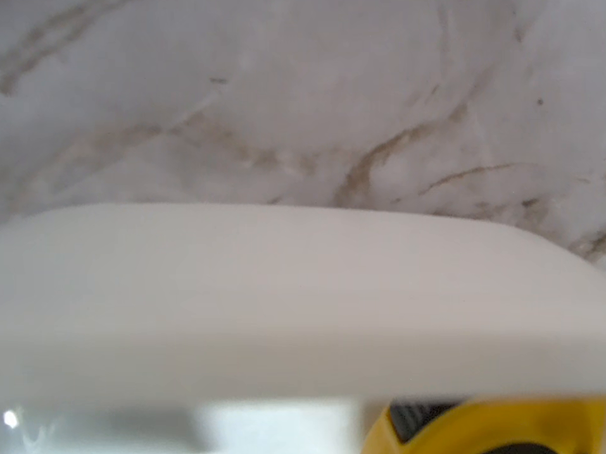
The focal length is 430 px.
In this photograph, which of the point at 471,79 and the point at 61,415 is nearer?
the point at 471,79

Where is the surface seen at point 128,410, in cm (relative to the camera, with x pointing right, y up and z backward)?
(-3.8, -4.0, -10.8)

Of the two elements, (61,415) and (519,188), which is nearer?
(519,188)

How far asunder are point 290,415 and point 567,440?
0.064 meters

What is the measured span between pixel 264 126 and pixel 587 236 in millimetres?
78

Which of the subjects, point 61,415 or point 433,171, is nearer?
point 433,171

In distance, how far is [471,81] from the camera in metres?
0.082

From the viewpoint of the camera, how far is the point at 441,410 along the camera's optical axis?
0.077 meters

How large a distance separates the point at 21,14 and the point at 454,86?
0.247ft

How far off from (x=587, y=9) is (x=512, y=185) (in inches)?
1.39

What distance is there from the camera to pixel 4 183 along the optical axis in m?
0.092

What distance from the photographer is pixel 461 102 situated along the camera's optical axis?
3.27 inches

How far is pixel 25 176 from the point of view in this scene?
0.092 metres

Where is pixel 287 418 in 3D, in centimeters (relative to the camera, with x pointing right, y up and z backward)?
(-0.3, -4.5, -10.7)

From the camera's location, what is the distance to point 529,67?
0.263 feet

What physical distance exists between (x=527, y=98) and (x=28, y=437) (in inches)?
5.15

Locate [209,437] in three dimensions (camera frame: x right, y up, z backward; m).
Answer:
(-0.021, -0.048, -0.109)

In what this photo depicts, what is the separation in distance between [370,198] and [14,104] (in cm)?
6.5

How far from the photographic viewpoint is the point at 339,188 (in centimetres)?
9.0

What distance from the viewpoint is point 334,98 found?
8.4 cm

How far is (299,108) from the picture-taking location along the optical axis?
0.280 ft
